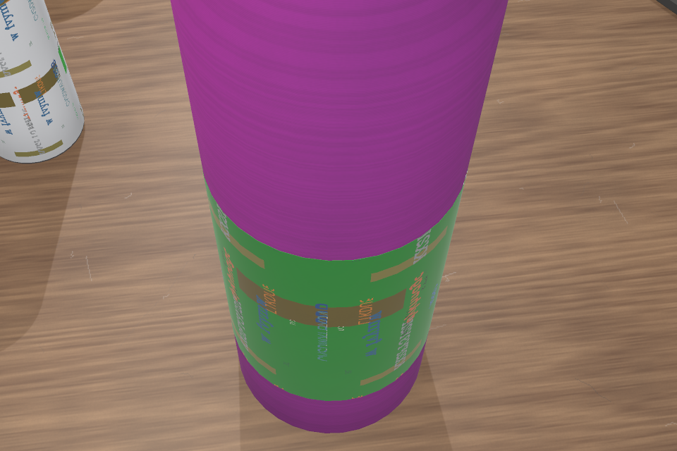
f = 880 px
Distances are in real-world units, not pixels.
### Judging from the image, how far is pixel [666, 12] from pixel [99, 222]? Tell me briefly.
Estimated: 36.4 centimetres.

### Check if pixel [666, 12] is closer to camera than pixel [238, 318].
Nope

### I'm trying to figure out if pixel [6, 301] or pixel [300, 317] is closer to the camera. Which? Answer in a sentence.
That would be pixel [300, 317].

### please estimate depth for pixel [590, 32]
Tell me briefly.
Close to 53.4 centimetres.

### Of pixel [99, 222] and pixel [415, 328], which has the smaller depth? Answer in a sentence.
I'd say pixel [415, 328].

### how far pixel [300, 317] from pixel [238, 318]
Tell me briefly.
Roughly 4.9 centimetres in a straight line.

